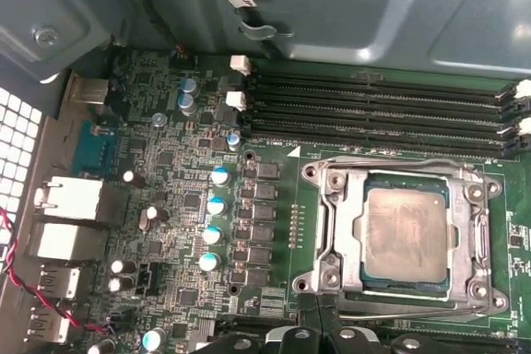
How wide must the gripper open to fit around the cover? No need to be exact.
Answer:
4 cm.
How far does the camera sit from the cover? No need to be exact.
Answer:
17 cm.
